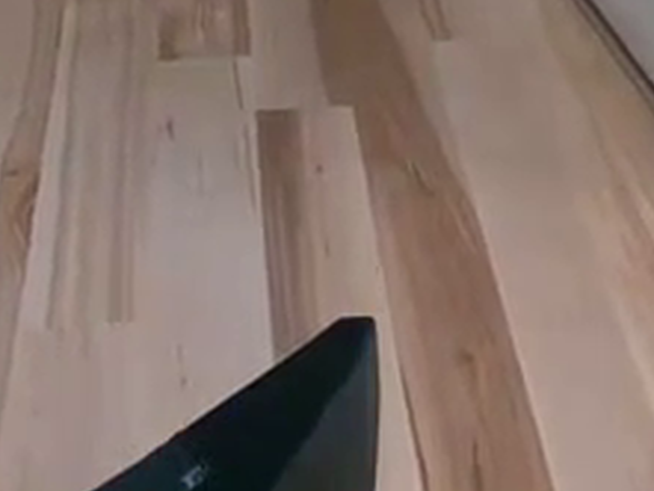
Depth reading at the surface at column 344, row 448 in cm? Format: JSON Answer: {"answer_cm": 8.6}
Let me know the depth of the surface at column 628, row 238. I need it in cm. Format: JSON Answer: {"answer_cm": 38.9}
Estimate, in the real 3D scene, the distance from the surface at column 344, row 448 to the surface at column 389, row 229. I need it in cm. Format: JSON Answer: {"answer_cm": 31.1}
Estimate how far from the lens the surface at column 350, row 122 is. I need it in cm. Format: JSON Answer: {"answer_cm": 44.0}
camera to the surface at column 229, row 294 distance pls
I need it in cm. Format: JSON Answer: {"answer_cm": 37.4}
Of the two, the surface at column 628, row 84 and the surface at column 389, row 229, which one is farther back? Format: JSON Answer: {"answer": "surface at column 628, row 84"}
